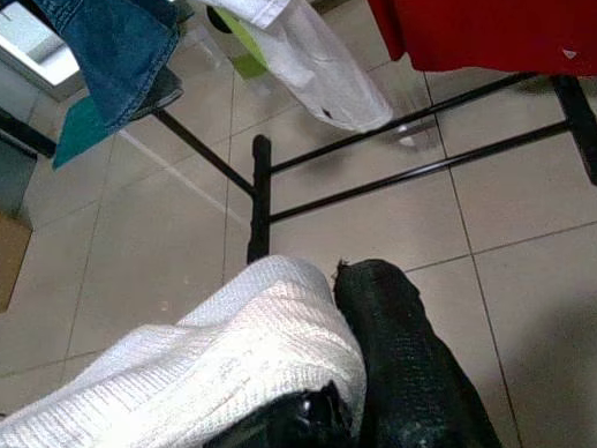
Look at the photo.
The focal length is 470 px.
Camera distance of the spot at column 292, row 303? [cm] Use a full sentence.
Answer:
The spot at column 292, row 303 is at a depth of 6.5cm.
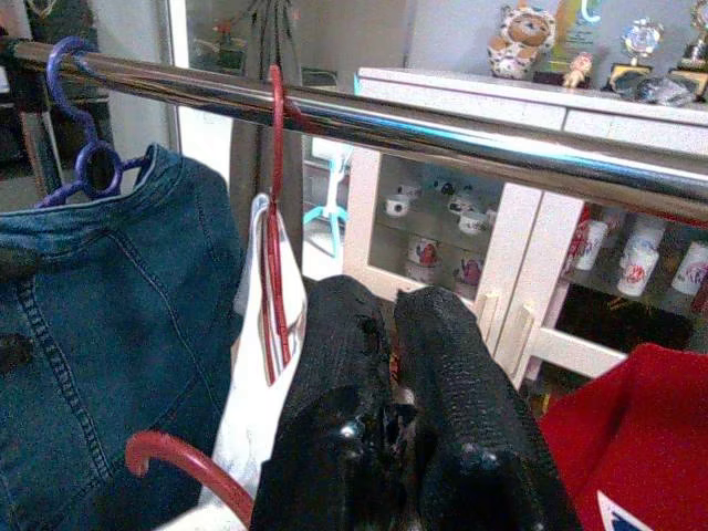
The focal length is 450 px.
Camera distance of the spot at column 321, row 334? [cm] Use a full sentence.
Answer:
The spot at column 321, row 334 is at a depth of 7.5cm.
